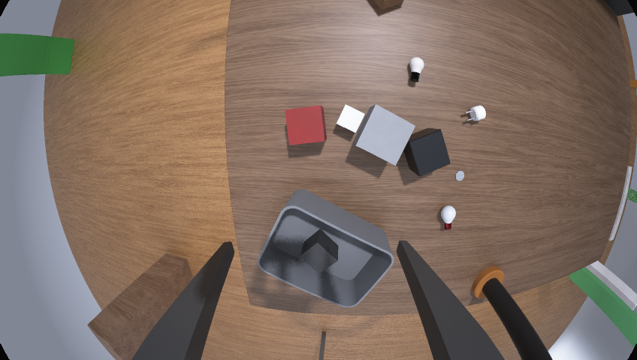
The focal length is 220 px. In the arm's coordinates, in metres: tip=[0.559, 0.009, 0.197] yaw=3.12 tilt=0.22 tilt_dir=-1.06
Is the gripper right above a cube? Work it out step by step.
Cube: pixel (306, 124)
Going straight down, the gripper lands at: (333, 159)
Error right in the picture: about -0.037 m
Error up in the picture: about 0.057 m
Picture right, in the arm's axes = (cos(yaw), sin(yaw)) = (cos(3.12), sin(3.12)) = (-1.000, 0.022)
Picture up, in the arm's axes = (-sin(yaw), cos(yaw)) = (-0.022, -1.000)
Move = error right * picture right + error up * picture up = -0.037 * (-1.000, 0.022) + 0.057 * (-0.022, -1.000) = (0.036, -0.058) m
New position = tip + move = (0.559, 0.009) + (0.036, -0.058) = (0.595, -0.049) m
Length of the move = sqrt(0.036^2 + (-0.058)^2) = 0.068 m
Lined up (within 0.02 m)? 0.068 >= 0.02, so no
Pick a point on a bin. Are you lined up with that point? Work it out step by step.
Bin: pixel (352, 253)
Going straight down, the gripper lands at: (333, 159)
Error right in the picture: about 0.041 m
Error up in the picture: about -0.176 m
Picture right, in the arm's axes = (cos(yaw), sin(yaw)) = (cos(3.12), sin(3.12)) = (-1.000, 0.022)
Picture up, in the arm's axes = (-sin(yaw), cos(yaw)) = (-0.022, -1.000)
Move = error right * picture right + error up * picture up = 0.041 * (-1.000, 0.022) + (-0.176) * (-0.022, -1.000) = (-0.037, 0.177) m
New position = tip + move = (0.559, 0.009) + (-0.037, 0.177) = (0.522, 0.186) m
Length of the move = sqrt((-0.037)^2 + 0.177^2) = 0.181 m
Lined up (within 0.02 m)? 0.181 >= 0.02, so no
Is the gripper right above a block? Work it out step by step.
Block: pixel (426, 151)
Going straight down, the gripper lands at: (333, 159)
Error right in the picture: about 0.135 m
Error up in the picture: about 0.025 m
Picture right, in the arm's axes = (cos(yaw), sin(yaw)) = (cos(3.12), sin(3.12)) = (-1.000, 0.022)
Picture up, in the arm's axes = (-sin(yaw), cos(yaw)) = (-0.022, -1.000)
Move = error right * picture right + error up * picture up = 0.135 * (-1.000, 0.022) + 0.025 * (-0.022, -1.000) = (-0.136, -0.022) m
New position = tip + move = (0.559, 0.009) + (-0.136, -0.022) = (0.423, -0.013) m
Length of the move = sqrt((-0.136)^2 + (-0.022)^2) = 0.138 m
Lined up (within 0.02 m)? 0.138 >= 0.02, so no
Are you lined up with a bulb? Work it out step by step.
Bulb: pixel (416, 68)
Going straight down, the gripper lands at: (333, 159)
Error right in the picture: about 0.130 m
Error up in the picture: about 0.153 m
Picture right, in the arm's axes = (cos(yaw), sin(yaw)) = (cos(3.12), sin(3.12)) = (-1.000, 0.022)
Picture up, in the arm's axes = (-sin(yaw), cos(yaw)) = (-0.022, -1.000)
Move = error right * picture right + error up * picture up = 0.130 * (-1.000, 0.022) + 0.153 * (-0.022, -1.000) = (-0.133, -0.150) m
New position = tip + move = (0.559, 0.009) + (-0.133, -0.150) = (0.426, -0.141) m
Length of the move = sqrt((-0.133)^2 + (-0.150)^2) = 0.200 m
Lined up (within 0.02 m)? 0.200 >= 0.02, so no
